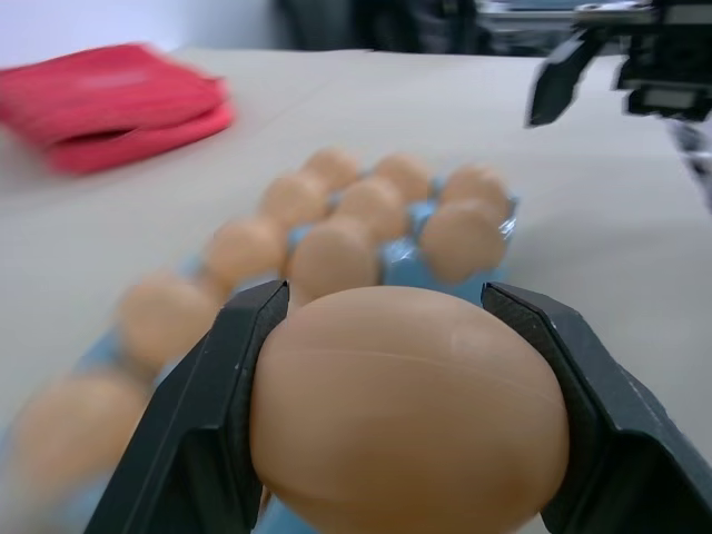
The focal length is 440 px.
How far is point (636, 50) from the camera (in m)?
0.206
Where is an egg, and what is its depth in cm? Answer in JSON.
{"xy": [461, 239], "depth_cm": 19.2}
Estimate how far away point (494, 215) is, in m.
0.198
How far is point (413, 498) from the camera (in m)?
0.058
